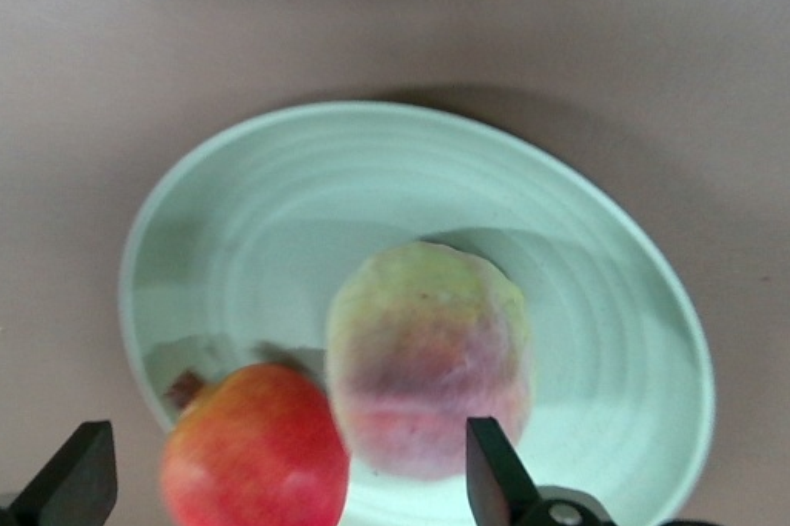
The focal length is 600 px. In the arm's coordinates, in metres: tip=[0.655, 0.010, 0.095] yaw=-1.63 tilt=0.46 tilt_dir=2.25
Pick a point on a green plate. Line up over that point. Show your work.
Green plate: at (250, 234)
Going straight down, the gripper lands at: (346, 329)
Offset right in the image ≈ -0.056 m
Offset up in the image ≈ 0.009 m
Image right, in the arm's axes = (cos(yaw), sin(yaw)) = (cos(-1.63), sin(-1.63)) = (-0.059, -0.998)
Image up, in the arm's axes = (-sin(yaw), cos(yaw)) = (0.998, -0.059)
Move = offset right * image right + offset up * image up = -0.056 * (-0.059, -0.998) + 0.009 * (0.998, -0.059) = (0.012, 0.055) m
New position = tip + move = (0.655, 0.010) + (0.012, 0.055) = (0.667, 0.065) m
Distance to move = sqrt(0.012^2 + 0.055^2) = 0.056 m
Lined up before moving (within 0.02 m)? 0.056 >= 0.02, so no
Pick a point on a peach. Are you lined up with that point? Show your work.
Peach: at (427, 325)
Going straight down, the gripper lands at: (346, 329)
Offset right in the image ≈ 0.028 m
Offset up in the image ≈ 0.009 m
Image right, in the arm's axes = (cos(yaw), sin(yaw)) = (cos(-1.63), sin(-1.63)) = (-0.059, -0.998)
Image up, in the arm's axes = (-sin(yaw), cos(yaw)) = (0.998, -0.059)
Move = offset right * image right + offset up * image up = 0.028 * (-0.059, -0.998) + 0.009 * (0.998, -0.059) = (0.007, -0.028) m
New position = tip + move = (0.655, 0.010) + (0.007, -0.028) = (0.662, -0.018) m
Distance to move = sqrt(0.007^2 + (-0.028)^2) = 0.029 m
Lined up (within 0.02 m)? 0.029 >= 0.02, so no
